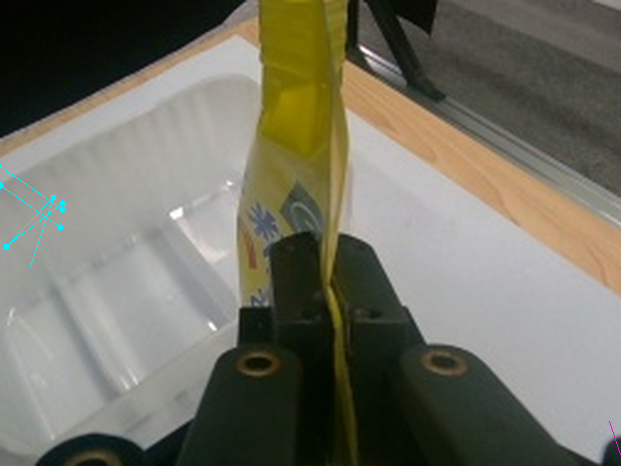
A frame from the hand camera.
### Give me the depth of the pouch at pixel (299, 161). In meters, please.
Approximately 0.121 metres.

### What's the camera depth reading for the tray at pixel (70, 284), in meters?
Approximately 0.366 metres.

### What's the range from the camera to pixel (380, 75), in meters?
Approximately 1.542 metres.

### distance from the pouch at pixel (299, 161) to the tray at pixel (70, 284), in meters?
Approximately 0.302 metres.

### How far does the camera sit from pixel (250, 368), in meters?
Approximately 0.071 metres.

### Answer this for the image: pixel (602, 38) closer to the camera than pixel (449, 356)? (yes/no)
No.

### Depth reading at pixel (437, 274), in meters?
Approximately 0.358 metres.

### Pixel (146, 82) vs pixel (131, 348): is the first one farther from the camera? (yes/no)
Yes.

